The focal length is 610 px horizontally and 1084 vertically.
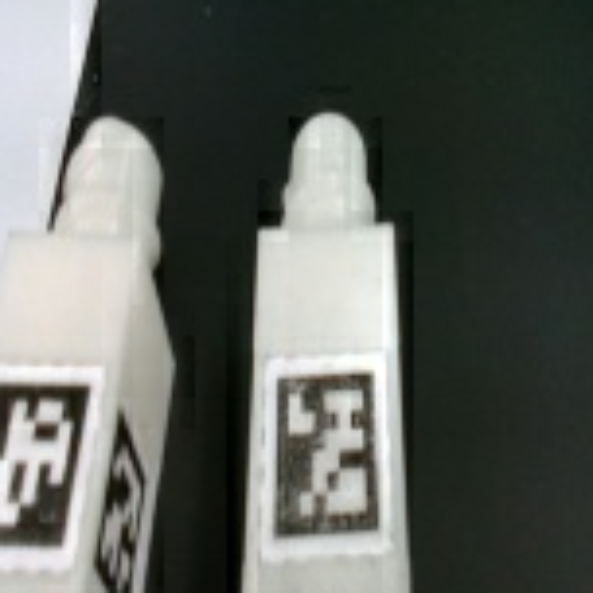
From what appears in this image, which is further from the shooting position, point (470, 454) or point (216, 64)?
point (216, 64)

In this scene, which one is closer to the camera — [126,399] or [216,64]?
[126,399]

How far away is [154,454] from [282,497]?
4.5cm

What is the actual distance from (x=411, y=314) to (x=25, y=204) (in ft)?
0.36

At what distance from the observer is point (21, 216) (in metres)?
0.18

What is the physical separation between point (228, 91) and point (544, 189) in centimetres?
9.6

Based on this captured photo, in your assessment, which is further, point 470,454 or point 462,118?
point 462,118

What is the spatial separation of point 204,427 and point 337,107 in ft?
0.23

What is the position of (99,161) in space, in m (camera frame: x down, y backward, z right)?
(-0.018, -0.155, -0.047)

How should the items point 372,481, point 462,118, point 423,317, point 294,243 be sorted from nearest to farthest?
point 372,481 → point 294,243 → point 423,317 → point 462,118

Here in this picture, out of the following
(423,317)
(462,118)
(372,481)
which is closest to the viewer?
(372,481)

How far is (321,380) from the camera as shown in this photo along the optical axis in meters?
0.12

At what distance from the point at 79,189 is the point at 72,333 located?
0.095 ft

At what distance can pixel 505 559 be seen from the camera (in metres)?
0.14

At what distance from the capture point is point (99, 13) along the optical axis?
0.21 meters

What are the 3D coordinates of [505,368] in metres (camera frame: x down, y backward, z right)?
(0.010, -0.154, 0.053)

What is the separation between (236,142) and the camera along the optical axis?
0.19m

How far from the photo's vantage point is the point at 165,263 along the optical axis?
173 millimetres

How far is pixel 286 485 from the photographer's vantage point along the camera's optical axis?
0.12 meters

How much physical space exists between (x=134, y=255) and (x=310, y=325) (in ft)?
0.13

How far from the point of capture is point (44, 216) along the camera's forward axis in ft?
0.59

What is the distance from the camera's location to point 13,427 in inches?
4.89

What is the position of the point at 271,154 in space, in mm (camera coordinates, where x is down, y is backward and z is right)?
(-24, -184, -7)
